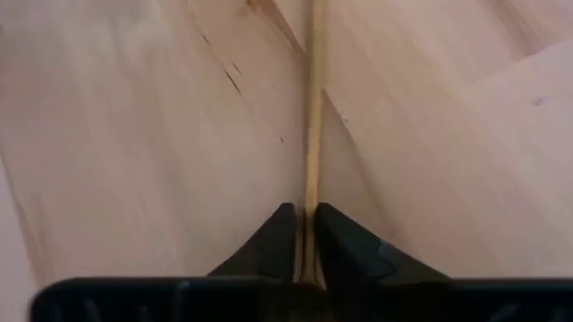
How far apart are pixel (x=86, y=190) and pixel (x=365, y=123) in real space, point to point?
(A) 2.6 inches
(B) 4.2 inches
B
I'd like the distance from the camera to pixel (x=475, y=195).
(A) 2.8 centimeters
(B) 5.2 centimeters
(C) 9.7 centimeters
C
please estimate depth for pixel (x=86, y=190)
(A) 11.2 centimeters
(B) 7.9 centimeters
A
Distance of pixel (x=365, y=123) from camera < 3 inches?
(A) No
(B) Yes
A
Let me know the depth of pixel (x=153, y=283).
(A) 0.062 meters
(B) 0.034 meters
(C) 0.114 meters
B
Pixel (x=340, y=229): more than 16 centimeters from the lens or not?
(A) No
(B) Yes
A
